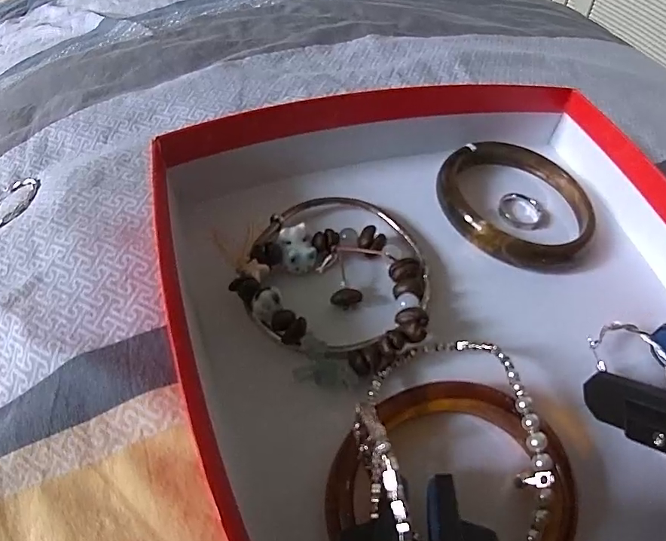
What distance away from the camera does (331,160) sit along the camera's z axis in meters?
0.202

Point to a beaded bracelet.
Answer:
[341,304]

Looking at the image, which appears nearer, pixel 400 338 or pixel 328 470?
pixel 328 470

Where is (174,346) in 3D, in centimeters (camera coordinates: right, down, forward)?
(-4.0, 1.7, 11.1)

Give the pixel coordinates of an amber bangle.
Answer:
(462, 398)

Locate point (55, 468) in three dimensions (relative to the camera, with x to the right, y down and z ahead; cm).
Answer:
(-9.5, 5.7, 12.3)

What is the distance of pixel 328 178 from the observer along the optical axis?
0.201 meters

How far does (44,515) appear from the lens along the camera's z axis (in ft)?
0.369

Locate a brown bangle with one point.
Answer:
[514,244]

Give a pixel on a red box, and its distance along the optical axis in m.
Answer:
(175, 312), 0.122 m

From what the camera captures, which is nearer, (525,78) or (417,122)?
(417,122)

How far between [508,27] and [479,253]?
305 millimetres

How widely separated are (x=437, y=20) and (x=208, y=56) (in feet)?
0.631

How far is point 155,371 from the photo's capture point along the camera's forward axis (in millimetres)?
144

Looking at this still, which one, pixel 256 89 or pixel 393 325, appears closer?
pixel 393 325

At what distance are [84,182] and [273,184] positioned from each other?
10.2 centimetres

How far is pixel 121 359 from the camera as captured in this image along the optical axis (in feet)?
0.482

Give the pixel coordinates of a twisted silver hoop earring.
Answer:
(620, 334)

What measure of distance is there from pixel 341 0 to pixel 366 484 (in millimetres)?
421

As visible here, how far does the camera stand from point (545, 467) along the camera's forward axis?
115 millimetres

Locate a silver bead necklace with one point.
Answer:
(522, 402)

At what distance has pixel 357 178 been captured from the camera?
0.202m

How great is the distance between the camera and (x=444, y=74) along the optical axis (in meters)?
0.272
